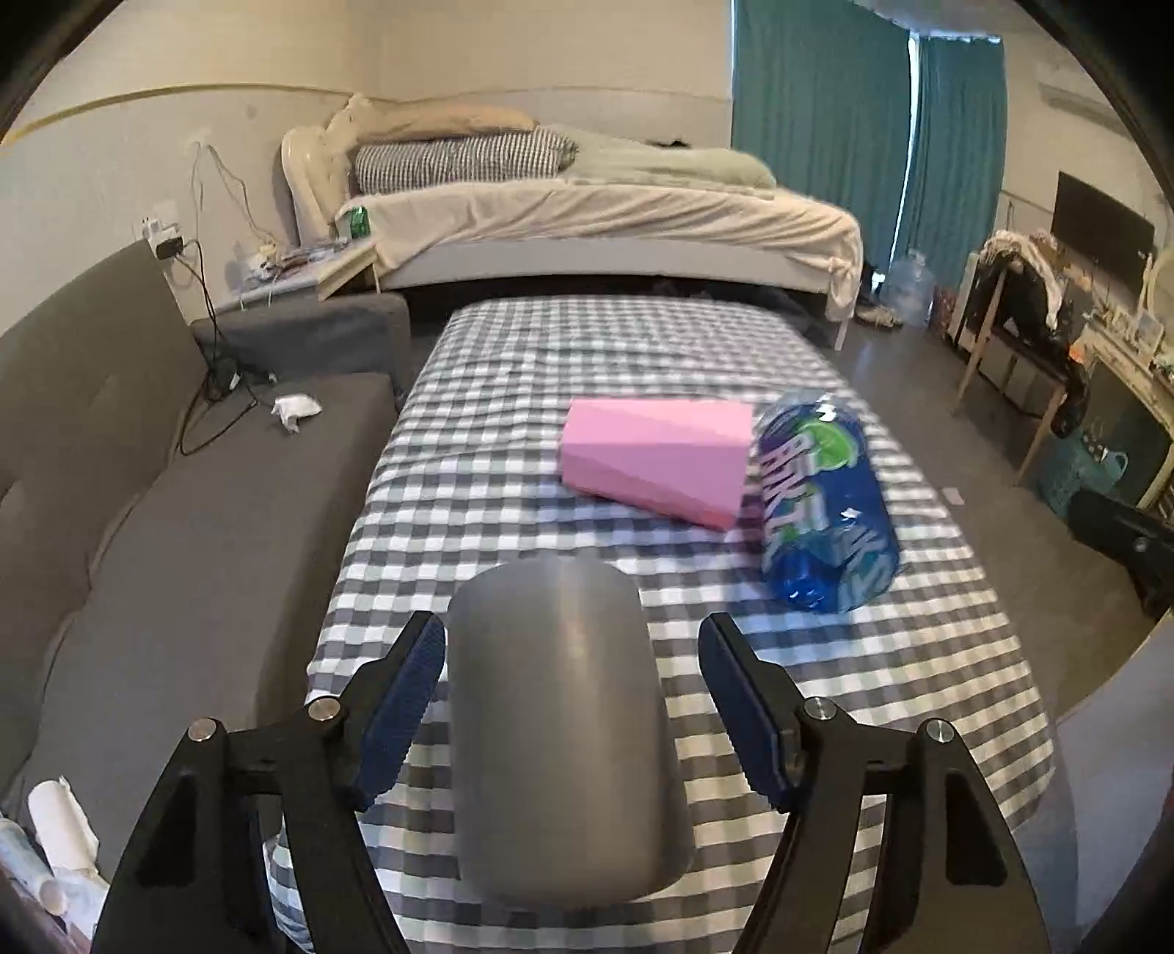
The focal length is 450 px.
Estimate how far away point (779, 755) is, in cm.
6.5
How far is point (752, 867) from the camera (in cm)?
11.5
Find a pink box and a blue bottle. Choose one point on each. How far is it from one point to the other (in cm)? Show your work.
Pink box: pixel (674, 459), depth ≈ 21.1 cm
Blue bottle: pixel (829, 541), depth ≈ 16.2 cm
Gap across the image ≈ 6.7 cm
Depth gap = 21.1 - 16.2 = 4.9 cm
Total distance = sqrt(gap across the image^2 + depth gap^2) = sqrt(6.7^2 + 4.9^2) = 8.3 cm
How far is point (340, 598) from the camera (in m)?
0.20
